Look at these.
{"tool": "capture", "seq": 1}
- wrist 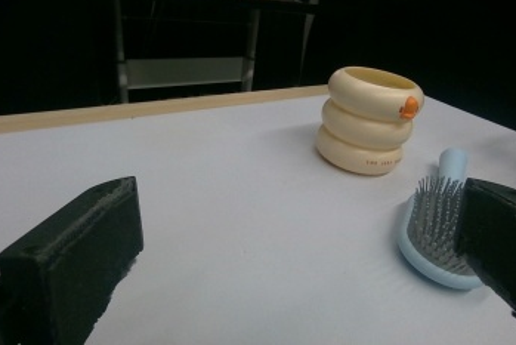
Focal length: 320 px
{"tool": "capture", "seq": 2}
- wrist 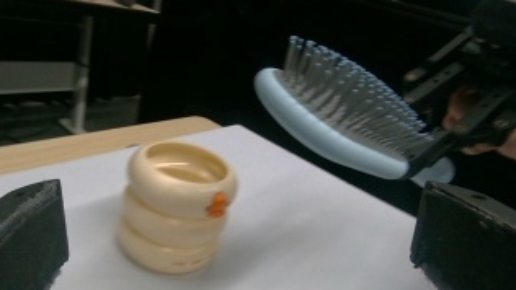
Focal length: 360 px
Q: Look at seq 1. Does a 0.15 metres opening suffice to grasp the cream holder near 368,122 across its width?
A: yes
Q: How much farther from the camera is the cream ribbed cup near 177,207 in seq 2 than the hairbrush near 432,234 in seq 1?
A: 0.047 metres
